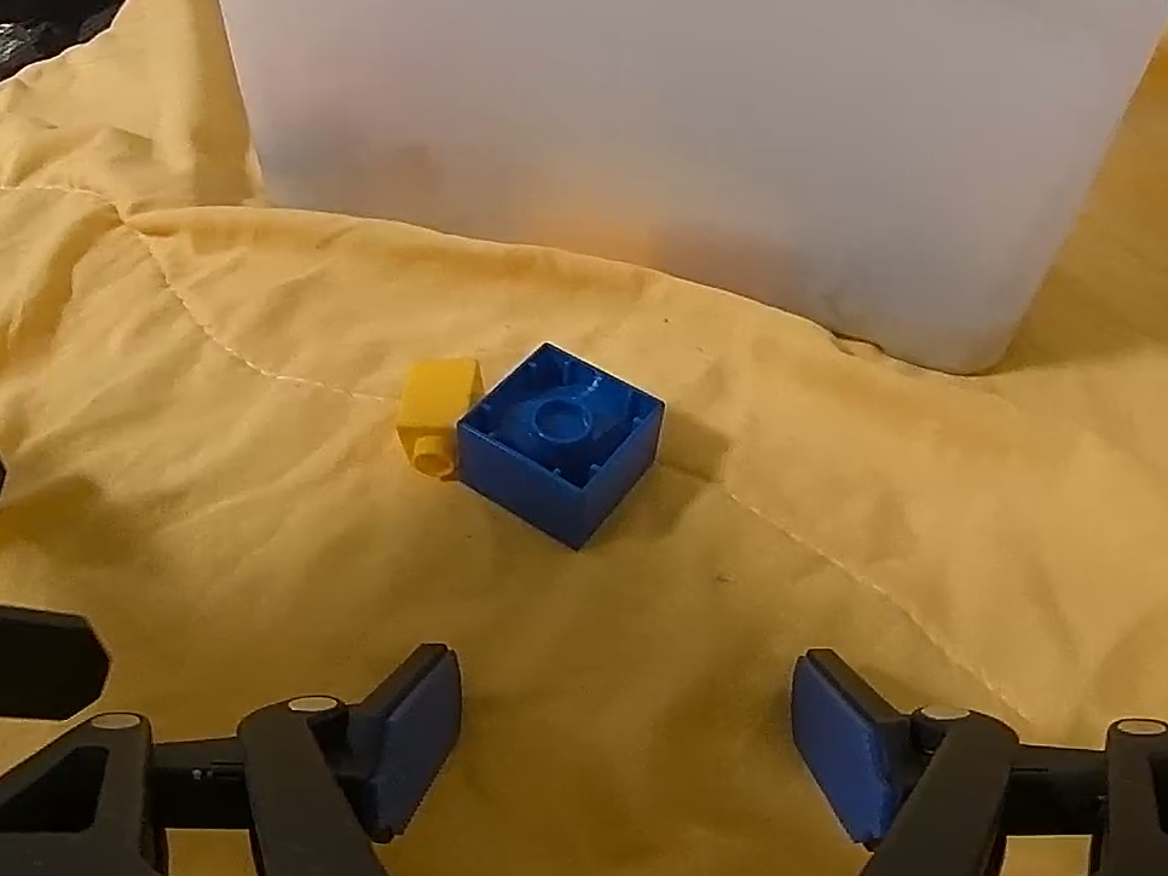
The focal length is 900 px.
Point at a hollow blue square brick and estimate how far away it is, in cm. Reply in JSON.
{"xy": [564, 448], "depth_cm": 17.0}
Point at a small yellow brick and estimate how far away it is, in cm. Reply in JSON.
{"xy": [437, 409], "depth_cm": 17.9}
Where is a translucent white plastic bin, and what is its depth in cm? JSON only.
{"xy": [676, 46], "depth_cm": 18.1}
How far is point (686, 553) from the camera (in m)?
0.17
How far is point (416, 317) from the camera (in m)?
0.21
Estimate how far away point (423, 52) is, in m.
0.20
